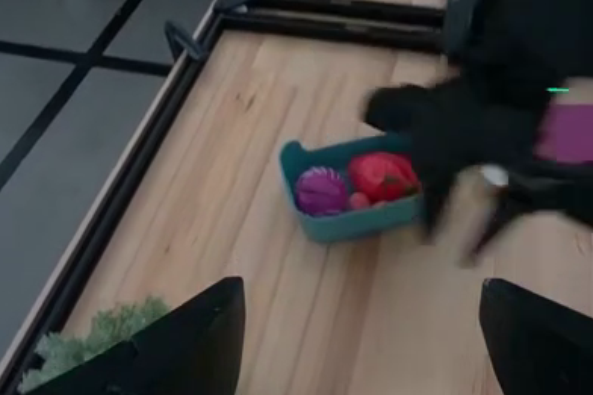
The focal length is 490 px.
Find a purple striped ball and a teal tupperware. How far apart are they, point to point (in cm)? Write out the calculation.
Purple striped ball: pixel (319, 188), depth ≈ 47.4 cm
Teal tupperware: pixel (353, 215), depth ≈ 44.7 cm
Offset in the image plane ≈ 4.0 cm
Depth offset = 47.4 − 44.7 = 2.7 cm
Straight-line distance = √(offset in the image plane² + depth offset²) = √(4.0² + 2.7²) = 4.8 cm
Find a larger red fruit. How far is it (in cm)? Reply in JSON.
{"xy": [383, 176], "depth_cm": 48.0}
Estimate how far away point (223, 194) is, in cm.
52.8
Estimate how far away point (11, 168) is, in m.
1.652
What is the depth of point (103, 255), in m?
0.492
